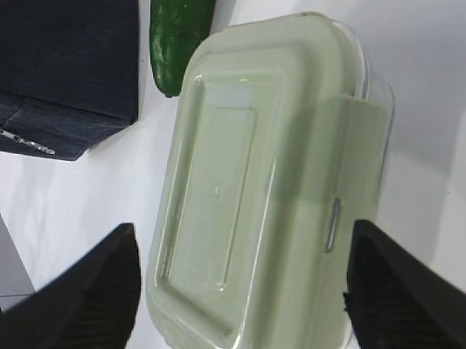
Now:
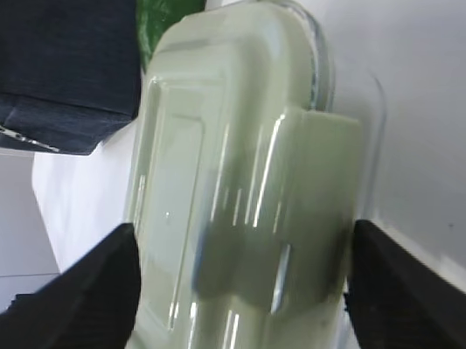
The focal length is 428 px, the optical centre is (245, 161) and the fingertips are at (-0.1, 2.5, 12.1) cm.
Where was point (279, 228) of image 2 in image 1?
[333, 186]
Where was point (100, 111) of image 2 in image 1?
[100, 115]
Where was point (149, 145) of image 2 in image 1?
[191, 135]
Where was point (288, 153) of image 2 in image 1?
[341, 128]
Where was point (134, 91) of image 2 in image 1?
[132, 97]
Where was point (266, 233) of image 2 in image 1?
[322, 191]
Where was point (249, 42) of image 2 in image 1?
[304, 46]
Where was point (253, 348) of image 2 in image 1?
[311, 286]
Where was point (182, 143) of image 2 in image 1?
[232, 131]
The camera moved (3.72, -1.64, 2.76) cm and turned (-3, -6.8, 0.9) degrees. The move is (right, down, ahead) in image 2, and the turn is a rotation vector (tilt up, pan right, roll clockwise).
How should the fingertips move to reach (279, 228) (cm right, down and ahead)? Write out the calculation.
Match in image 1: (333, 186)
Lens distortion: small
With the camera's turn undone = (333, 186) rotated by (3, 6.8, -0.9) degrees = (388, 162)
Parallax in x = 388 - 279 = 109 px
Pixels from centre = 388 - 245 = 143 px
Depth = (focal length × move right - pixels from centre × move ahead) / parallax = (428 × 3.72 - 143 × 2.76) / 109 = (1592.16 - 394.68) / 109 = 1197.48 / 109 = 11.0 cm
Right of the camera = (x - centre x) × depth / focal length = (279 - 245) × 11.0 / 428 = 0.9 cm
Down from the camera = (y - centre y) × depth / focal length = (228 - 161) × 11.0 / 428 = 1.7 cm
Offset = (right, down, depth) - fingertips = (0.9, 1.7, 11.0) - (-0.1, 2.5, 12.1) = (1.0, -0.8, -1.1) cm
Between the fingers? maybe
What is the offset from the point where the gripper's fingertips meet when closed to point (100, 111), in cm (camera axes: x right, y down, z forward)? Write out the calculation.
Match in image 1: (100, 115)
Lens distortion: small
With the camera's turn undone = (100, 115) rotated by (3, 6.8, -0.9) degrees = (153, 96)
Parallax in x = 153 - 100 = 53 px
Pixels from centre = 153 - 245 = -92 px
Depth = (focal length × move right - pixels from centre × move ahead) / parallax = (428 × 3.72 - (-92) × 2.76) / 53 = (1592.16 - (-253.92)) / 53 = 1846.08 / 53 = 34.8 cm
Right of the camera = (x - centre x) × depth / focal length = (100 - 245) × 34.8 / 428 = -11.8 cm
Down from the camera = (y - centre y) × depth / focal length = (111 - 161) × 34.8 / 428 = -4.1 cm
Offset = (right, down, depth) - fingertips = (-11.8, -4.1, 34.8) - (-0.1, 2.5, 12.1) = (-11.7, -6.6, 22.7) cm
Between the fingers? no
